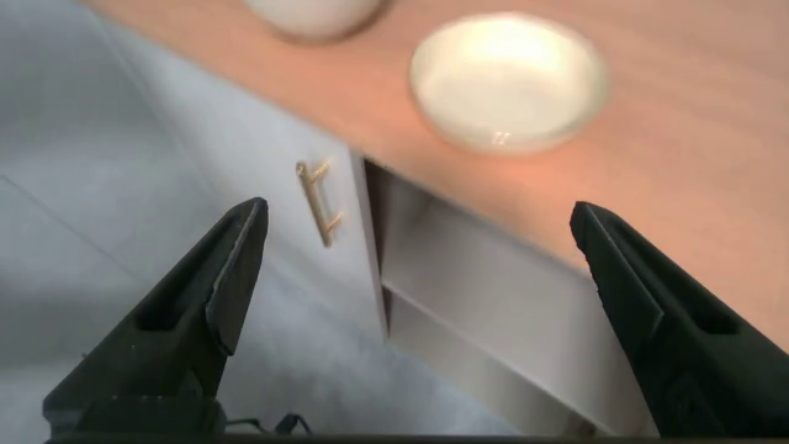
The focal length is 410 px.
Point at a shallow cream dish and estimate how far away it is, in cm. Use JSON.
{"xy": [509, 82], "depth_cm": 34.0}
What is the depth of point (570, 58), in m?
0.328
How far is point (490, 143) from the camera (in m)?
0.283
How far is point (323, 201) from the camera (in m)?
0.488
